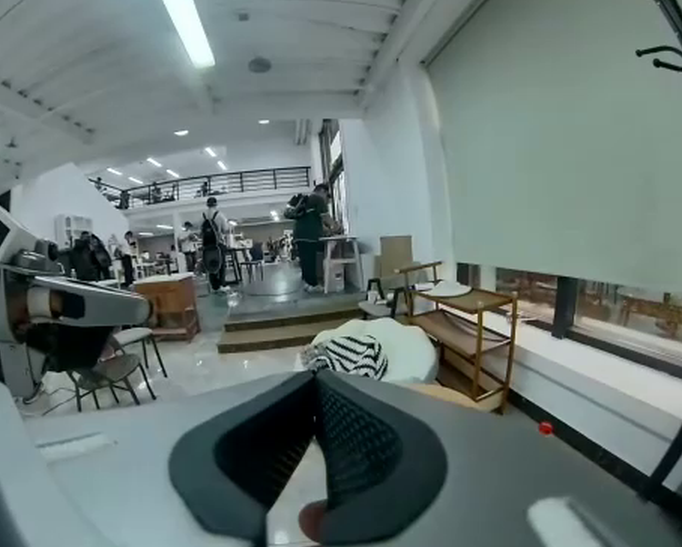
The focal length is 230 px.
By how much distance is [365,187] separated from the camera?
2.963m

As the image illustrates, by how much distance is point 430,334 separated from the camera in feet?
4.202

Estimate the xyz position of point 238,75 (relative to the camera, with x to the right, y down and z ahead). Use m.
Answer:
(-1.019, -2.036, 1.698)

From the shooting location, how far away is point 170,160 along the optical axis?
3.339 m

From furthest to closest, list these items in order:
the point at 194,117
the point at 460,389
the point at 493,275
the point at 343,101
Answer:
the point at 343,101 → the point at 194,117 → the point at 493,275 → the point at 460,389

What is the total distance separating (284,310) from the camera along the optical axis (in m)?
2.566

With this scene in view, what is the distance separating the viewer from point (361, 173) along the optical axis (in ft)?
10.031

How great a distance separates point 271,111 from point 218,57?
3.014ft

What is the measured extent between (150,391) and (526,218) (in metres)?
2.644

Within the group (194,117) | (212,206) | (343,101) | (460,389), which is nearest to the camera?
(460,389)

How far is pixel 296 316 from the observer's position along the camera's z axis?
2424 mm

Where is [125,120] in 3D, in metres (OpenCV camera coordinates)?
(-2.600, -1.845, 1.680)

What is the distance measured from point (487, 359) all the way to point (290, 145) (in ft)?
14.814

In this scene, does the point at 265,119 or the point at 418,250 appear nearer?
the point at 418,250

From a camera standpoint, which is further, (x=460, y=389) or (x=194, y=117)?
(x=194, y=117)

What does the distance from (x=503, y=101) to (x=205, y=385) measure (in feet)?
9.180

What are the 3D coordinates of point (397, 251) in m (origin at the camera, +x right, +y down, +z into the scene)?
(0.588, -0.223, 2.336)

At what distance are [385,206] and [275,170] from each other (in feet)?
8.622

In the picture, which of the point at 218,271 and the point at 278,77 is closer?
the point at 278,77

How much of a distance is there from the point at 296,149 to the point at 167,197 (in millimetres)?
2791

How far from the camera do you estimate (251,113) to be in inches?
86.04

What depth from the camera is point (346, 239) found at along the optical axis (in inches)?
113.09

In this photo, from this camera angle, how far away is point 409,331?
4.508ft
